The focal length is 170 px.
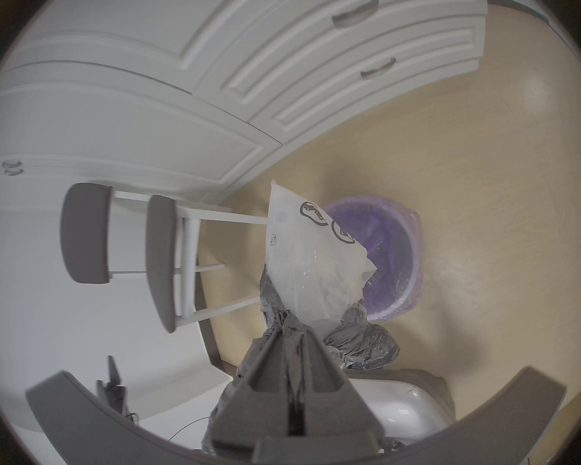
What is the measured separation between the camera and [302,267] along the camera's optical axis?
0.098 m

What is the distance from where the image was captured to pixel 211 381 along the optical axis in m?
0.726

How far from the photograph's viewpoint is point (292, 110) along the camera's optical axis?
0.450 meters

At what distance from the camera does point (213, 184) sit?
0.746 m

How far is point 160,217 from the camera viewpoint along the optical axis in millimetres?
365

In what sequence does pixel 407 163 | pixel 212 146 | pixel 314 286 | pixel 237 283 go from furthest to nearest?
1. pixel 237 283
2. pixel 212 146
3. pixel 407 163
4. pixel 314 286

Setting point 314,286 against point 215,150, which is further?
point 215,150

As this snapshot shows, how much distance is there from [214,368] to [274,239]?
1254 millimetres

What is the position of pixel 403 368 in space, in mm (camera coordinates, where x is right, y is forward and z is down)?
(367, 381, 434)

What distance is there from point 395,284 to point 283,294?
0.857 feet

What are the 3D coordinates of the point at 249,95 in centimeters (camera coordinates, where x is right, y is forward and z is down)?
(-10.7, 36.4, -35.8)

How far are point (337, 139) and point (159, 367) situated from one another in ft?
5.011

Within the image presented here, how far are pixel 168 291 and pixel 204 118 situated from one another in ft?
1.571

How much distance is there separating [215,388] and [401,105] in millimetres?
1520

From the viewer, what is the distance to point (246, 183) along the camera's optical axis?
2.754 feet

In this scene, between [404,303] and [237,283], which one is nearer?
[404,303]

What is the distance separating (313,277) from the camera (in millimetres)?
97

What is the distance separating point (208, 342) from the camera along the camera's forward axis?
3.180 ft

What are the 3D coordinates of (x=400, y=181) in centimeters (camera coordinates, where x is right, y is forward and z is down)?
(32.4, 43.8, -15.3)

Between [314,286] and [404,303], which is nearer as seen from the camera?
[314,286]

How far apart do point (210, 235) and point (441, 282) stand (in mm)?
1175

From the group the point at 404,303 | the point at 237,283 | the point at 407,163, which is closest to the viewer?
the point at 404,303

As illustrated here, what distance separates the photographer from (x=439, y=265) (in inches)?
14.35
